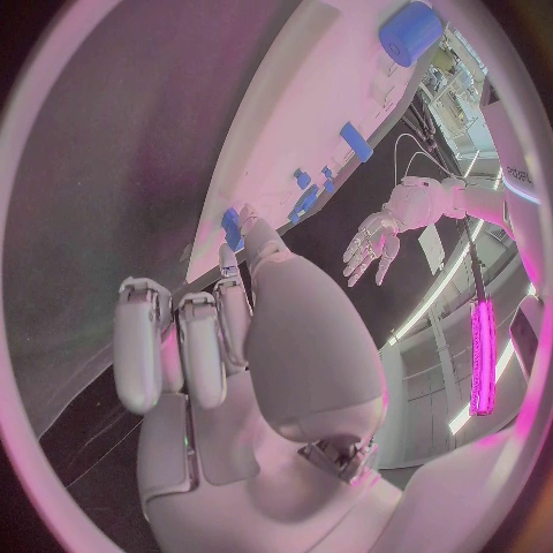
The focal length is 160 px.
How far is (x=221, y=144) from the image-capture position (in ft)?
0.24

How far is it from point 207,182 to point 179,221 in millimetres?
29

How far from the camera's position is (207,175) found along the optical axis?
0.08 m

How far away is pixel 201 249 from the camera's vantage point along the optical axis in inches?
5.76

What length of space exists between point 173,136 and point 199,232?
0.254 feet

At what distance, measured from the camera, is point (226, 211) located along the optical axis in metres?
0.12

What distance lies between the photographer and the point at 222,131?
6.6 centimetres

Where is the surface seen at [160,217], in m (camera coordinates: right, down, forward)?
(-0.066, -0.028, 0.076)

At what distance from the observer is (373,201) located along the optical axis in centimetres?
70.5

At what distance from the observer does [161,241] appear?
92 mm

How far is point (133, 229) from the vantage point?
0.210 feet

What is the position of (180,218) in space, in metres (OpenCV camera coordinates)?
(-0.062, -0.031, 0.092)

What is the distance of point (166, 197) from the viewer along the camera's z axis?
0.229 ft

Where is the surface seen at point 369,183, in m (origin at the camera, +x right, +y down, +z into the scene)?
(0.527, -0.399, 0.686)
